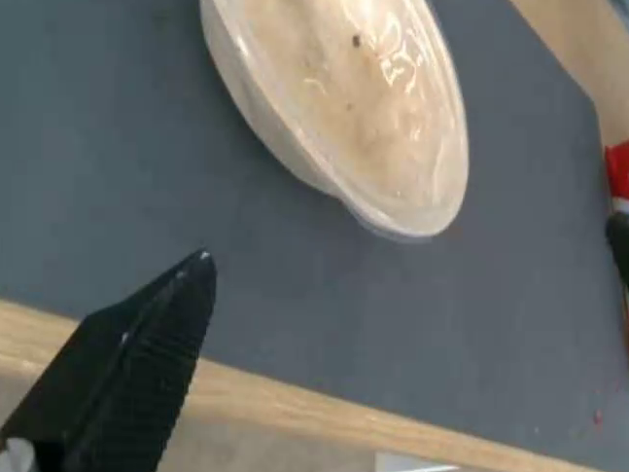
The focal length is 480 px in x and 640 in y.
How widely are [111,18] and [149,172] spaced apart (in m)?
0.061

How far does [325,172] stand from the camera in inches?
8.83

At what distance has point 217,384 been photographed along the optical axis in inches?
9.20

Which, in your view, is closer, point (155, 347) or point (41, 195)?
point (155, 347)

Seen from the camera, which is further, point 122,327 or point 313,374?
point 313,374

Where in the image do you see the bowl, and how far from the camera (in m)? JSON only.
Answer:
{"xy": [331, 43], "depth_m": 0.303}

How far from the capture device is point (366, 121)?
309 millimetres

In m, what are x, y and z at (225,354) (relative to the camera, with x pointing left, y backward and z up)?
(0.043, -0.239, -0.043)

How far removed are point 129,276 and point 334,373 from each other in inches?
4.70

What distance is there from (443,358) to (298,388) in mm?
133

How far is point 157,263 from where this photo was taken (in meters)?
0.228

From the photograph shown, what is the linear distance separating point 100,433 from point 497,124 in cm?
45.5

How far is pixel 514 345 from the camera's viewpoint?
402 mm

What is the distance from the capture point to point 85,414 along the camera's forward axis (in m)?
0.077

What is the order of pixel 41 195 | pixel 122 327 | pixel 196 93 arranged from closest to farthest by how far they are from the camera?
pixel 122 327 < pixel 41 195 < pixel 196 93

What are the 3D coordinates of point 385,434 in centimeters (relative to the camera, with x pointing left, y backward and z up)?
(-4.5, -29.5, -9.2)

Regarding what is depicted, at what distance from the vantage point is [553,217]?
1.625ft

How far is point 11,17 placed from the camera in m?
0.213
